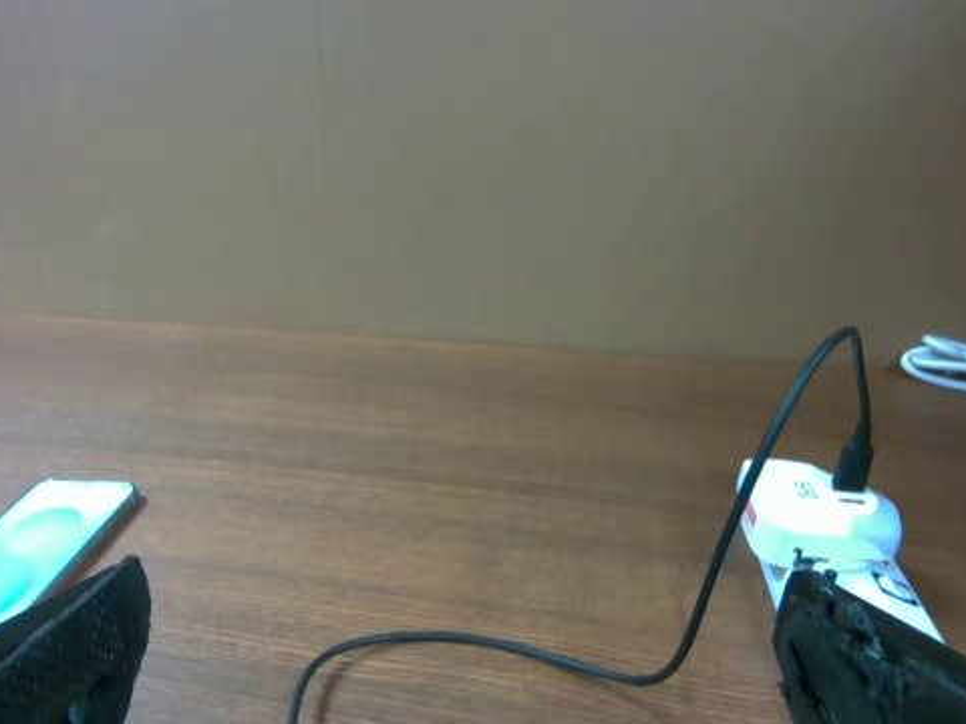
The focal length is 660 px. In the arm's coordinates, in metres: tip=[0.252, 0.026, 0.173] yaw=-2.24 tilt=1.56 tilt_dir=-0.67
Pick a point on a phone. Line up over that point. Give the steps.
Phone: at (9, 570)
Spot straight below the gripper: below the picture
Error right in the picture ≈ -0.242 m
Error up in the picture ≈ 0.192 m
Picture right, in the arm's axes = (cos(yaw), sin(yaw)) = (cos(-2.24), sin(-2.24)) = (-0.620, -0.784)
Picture up, in the arm's axes = (-sin(yaw), cos(yaw)) = (0.784, -0.620)
Move = error right * picture right + error up * picture up = -0.242 * (-0.620, -0.784) + 0.192 * (0.784, -0.620) = (0.301, 0.071) m
New position = tip + move = (0.252, 0.026) + (0.301, 0.071) = (0.553, 0.097) m
Length of the move = sqrt(0.301^2 + 0.071^2) = 0.309 m
Already lined up (within 0.02 m)? 0.309 >= 0.02, so no
